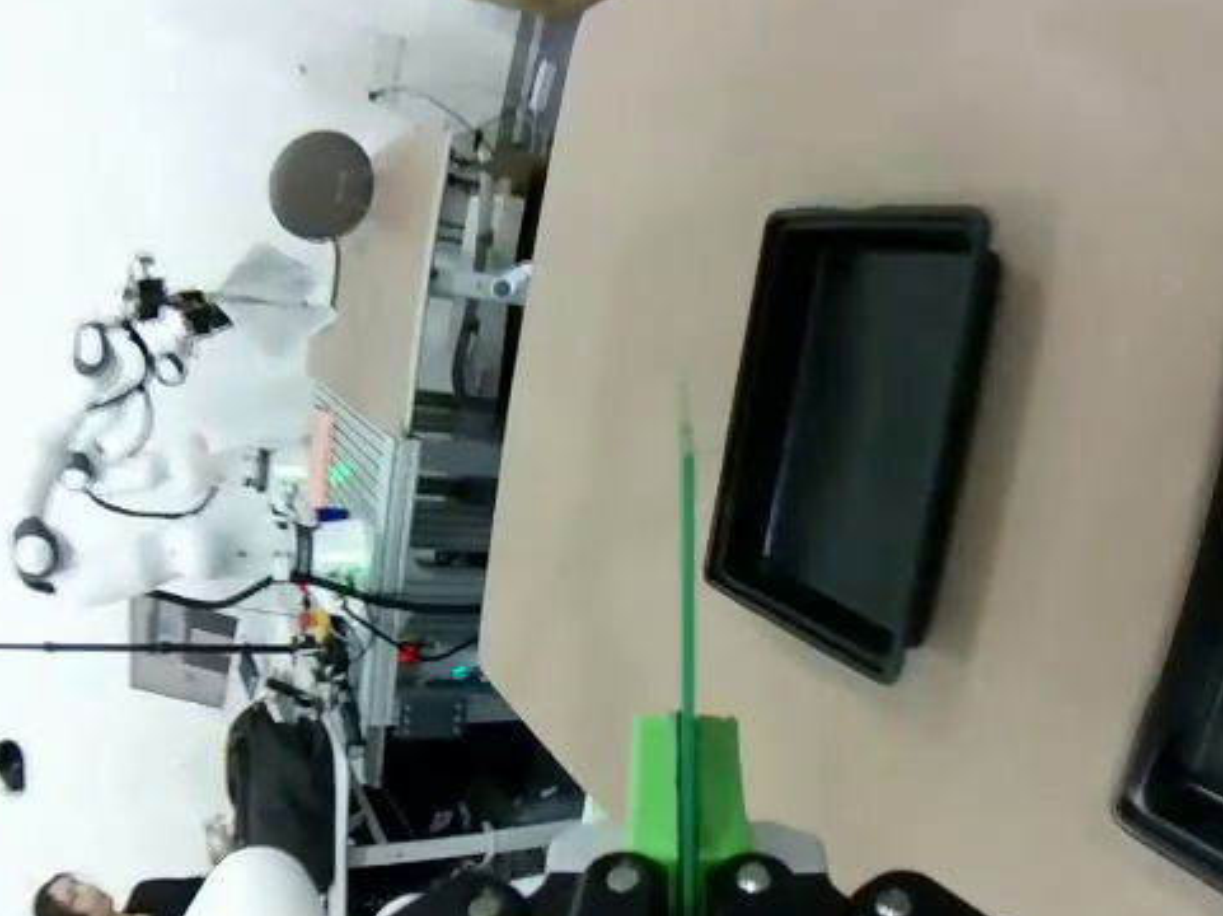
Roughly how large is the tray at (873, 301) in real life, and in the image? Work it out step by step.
Physical span ≈ 19.0 cm
Opposite edges: (808, 643), (891, 210)
Span in the image = √((891 − 808)² + (643 − 210)²) = 441 px
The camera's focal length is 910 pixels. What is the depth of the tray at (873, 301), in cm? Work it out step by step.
Distance from the camera = focal length × physical span / span in the image = 910 × 19.0 / 441 = 39.2 cm
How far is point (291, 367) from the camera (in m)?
2.68
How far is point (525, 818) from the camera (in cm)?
239.1
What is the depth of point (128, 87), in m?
2.39
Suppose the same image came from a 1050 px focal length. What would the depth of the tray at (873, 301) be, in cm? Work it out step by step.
Distance from the camera = focal length × physical span / span in the image = 1050 × 19.0 / 441 = 45.2 cm
